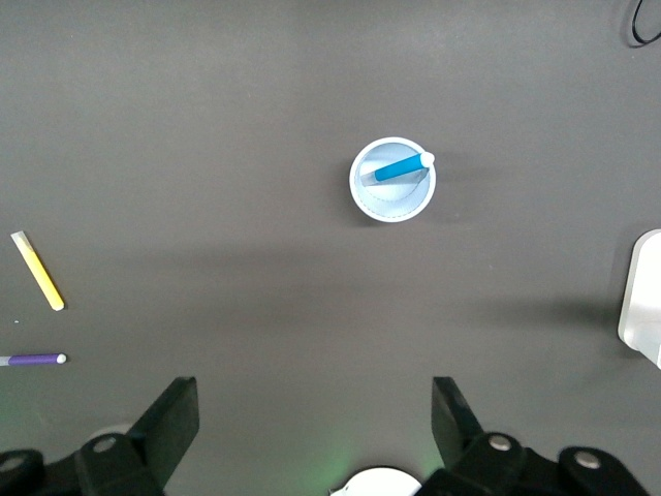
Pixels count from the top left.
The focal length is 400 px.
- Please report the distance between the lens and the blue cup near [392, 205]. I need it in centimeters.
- 49.5 centimeters
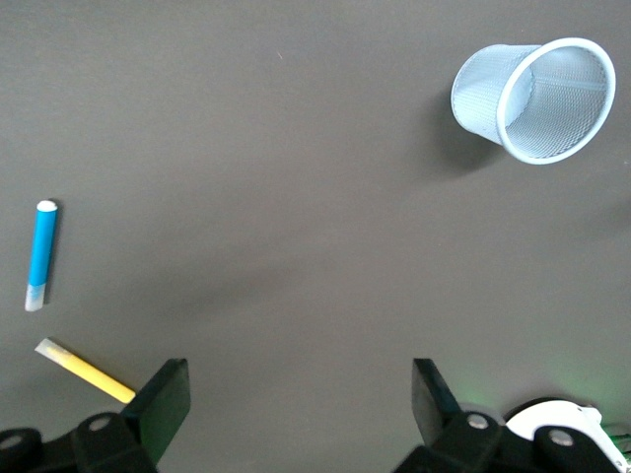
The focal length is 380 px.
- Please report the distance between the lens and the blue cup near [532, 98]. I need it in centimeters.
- 36.3 centimeters
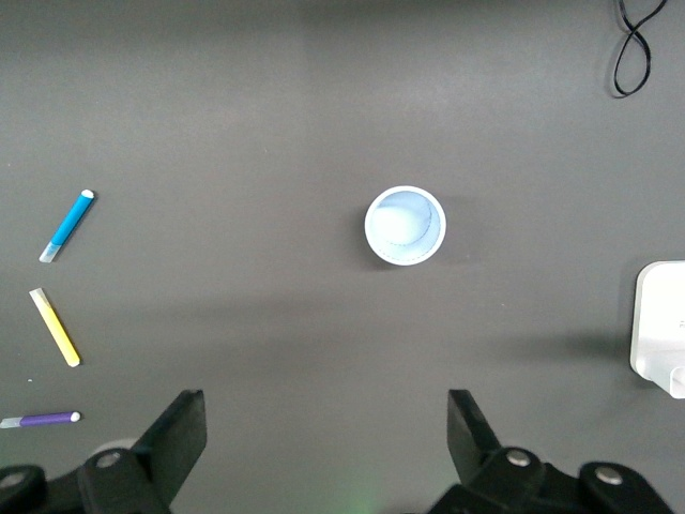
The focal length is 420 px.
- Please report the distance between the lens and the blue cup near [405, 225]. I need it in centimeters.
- 55.9 centimeters
